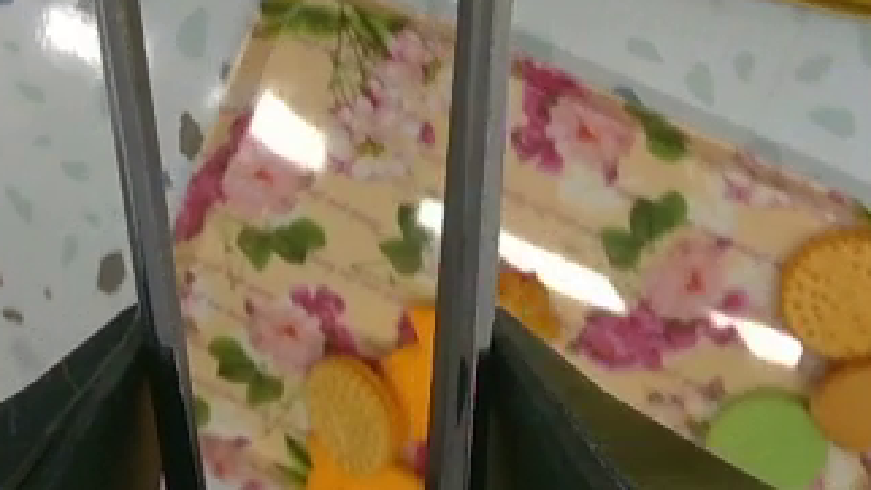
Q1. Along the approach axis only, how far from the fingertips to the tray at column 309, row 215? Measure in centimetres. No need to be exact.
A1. 19

